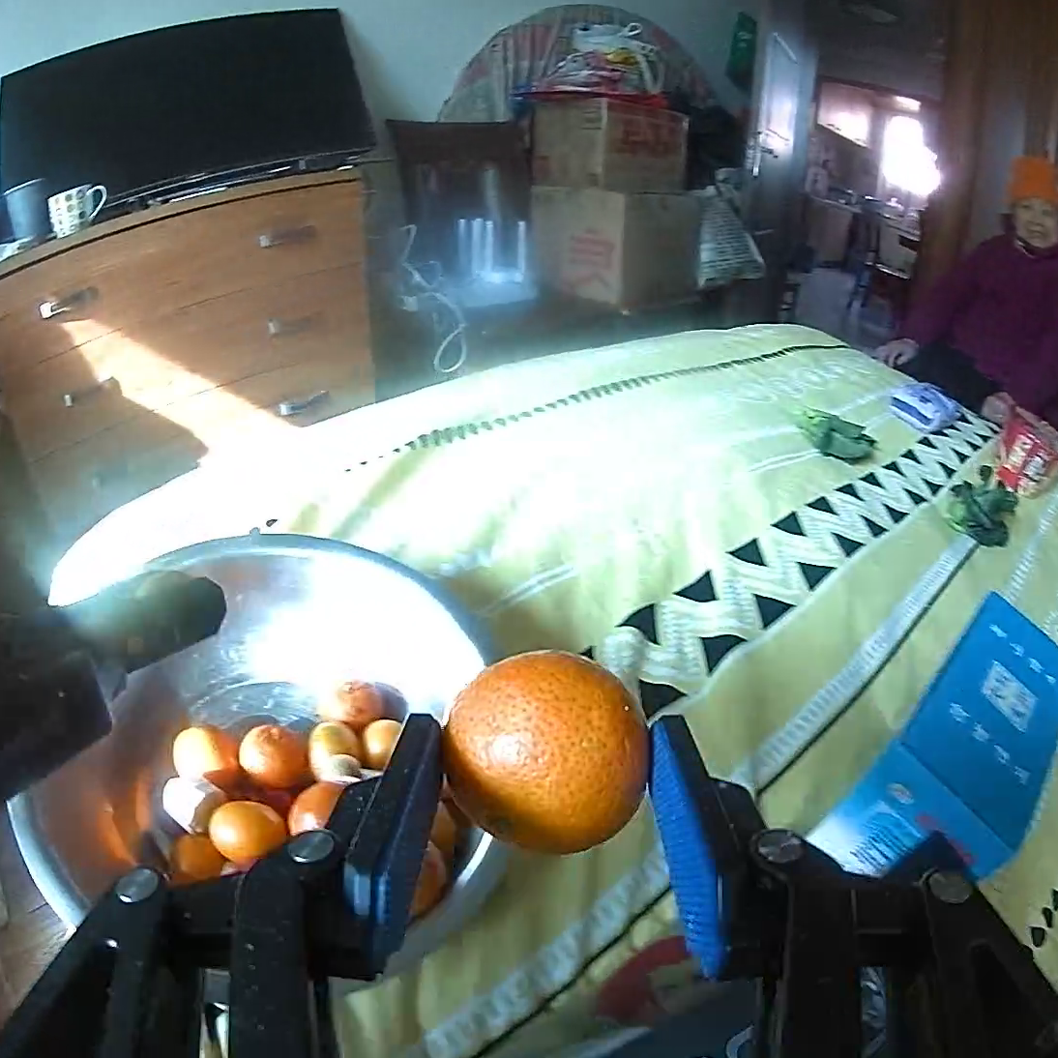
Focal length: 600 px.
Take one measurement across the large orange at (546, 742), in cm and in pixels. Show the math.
Actual size ≈ 4.0 cm
Edges: (546, 651), (546, 854)
Size in pixels = 854 - 651 = 203 px
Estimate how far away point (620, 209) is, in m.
1.28
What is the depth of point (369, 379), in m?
1.19
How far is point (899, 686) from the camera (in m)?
0.41
